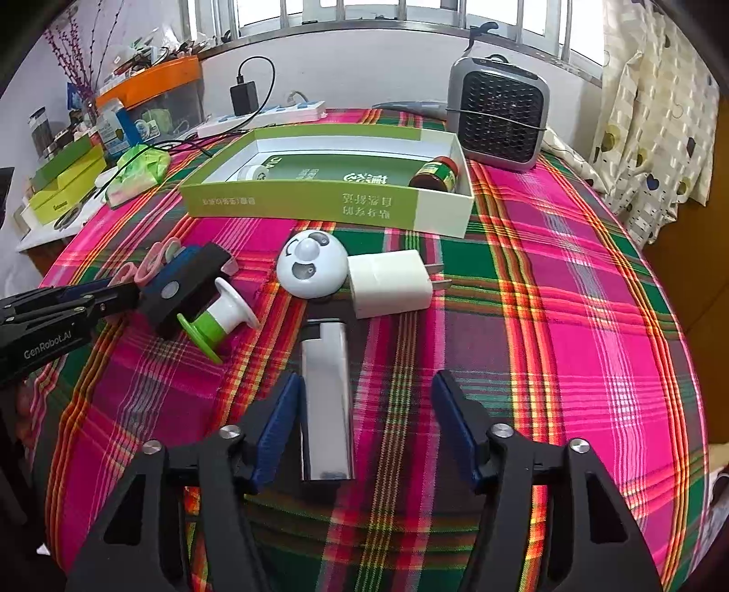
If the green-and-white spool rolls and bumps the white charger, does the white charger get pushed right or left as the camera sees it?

Right.

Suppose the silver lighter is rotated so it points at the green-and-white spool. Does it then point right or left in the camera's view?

Left.

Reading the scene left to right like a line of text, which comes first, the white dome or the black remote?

The black remote.

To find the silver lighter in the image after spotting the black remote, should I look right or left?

Right.

